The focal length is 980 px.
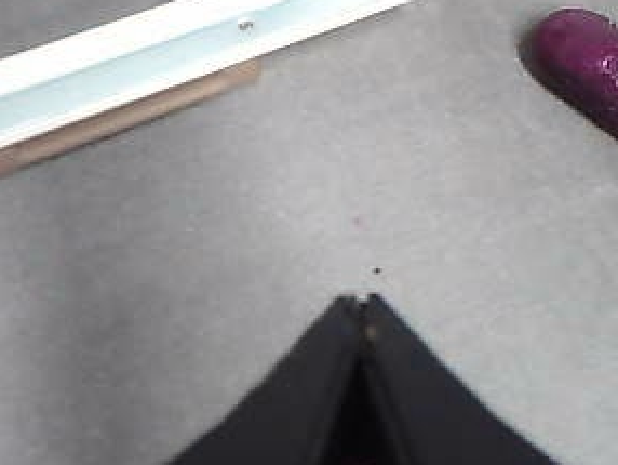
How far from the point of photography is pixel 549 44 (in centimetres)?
46.7

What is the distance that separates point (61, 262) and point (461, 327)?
179 millimetres

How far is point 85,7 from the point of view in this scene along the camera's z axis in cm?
49.4

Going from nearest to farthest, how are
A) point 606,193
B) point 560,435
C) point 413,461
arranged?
1. point 413,461
2. point 560,435
3. point 606,193

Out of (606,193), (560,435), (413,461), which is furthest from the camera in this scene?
(606,193)

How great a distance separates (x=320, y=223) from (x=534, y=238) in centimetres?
10.0

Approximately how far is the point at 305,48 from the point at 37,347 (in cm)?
18.9

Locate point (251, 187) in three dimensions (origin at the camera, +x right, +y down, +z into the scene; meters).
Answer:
(-0.027, -0.021, 0.460)

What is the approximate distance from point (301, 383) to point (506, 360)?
1.121ft

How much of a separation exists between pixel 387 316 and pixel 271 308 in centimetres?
31.9

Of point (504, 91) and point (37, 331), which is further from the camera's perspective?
point (504, 91)

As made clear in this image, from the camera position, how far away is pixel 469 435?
93 millimetres

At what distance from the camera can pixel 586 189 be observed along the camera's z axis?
46.4 cm

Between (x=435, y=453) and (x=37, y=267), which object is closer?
(x=435, y=453)

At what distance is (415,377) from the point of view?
106mm

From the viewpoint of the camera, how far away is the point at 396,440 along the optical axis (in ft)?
0.307

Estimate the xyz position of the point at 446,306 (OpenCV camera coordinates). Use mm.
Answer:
(61, 33, 441)

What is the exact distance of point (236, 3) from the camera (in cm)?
44.5

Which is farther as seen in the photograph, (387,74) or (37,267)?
(387,74)

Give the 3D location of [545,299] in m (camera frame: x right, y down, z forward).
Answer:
(0.107, 0.030, 0.444)

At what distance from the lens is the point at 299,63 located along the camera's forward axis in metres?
0.486

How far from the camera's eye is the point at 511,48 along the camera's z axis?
493 mm

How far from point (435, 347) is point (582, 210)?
99 millimetres
